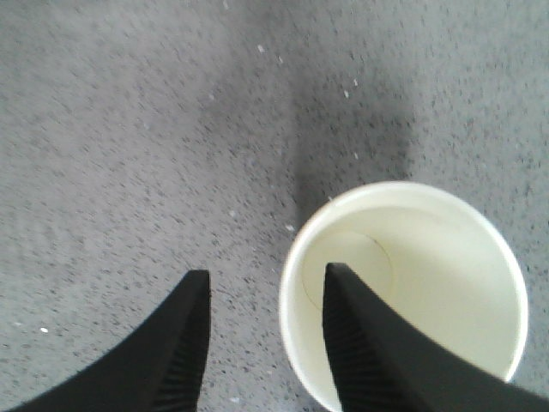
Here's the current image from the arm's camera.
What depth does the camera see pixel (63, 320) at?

Approx. 26.8 cm.

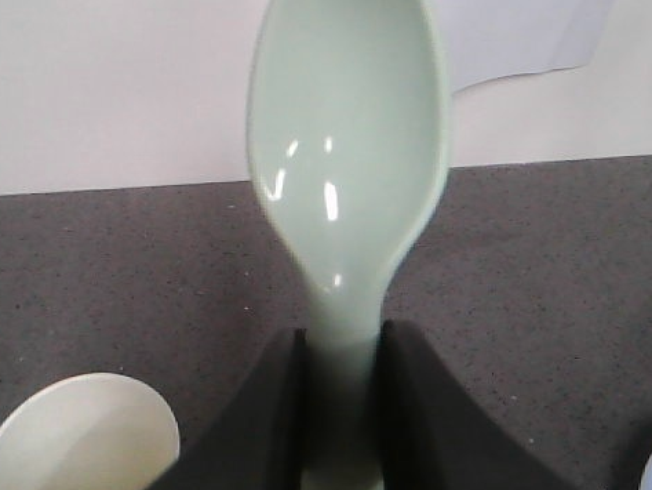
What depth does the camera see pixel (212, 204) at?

Approx. 61.1 cm.

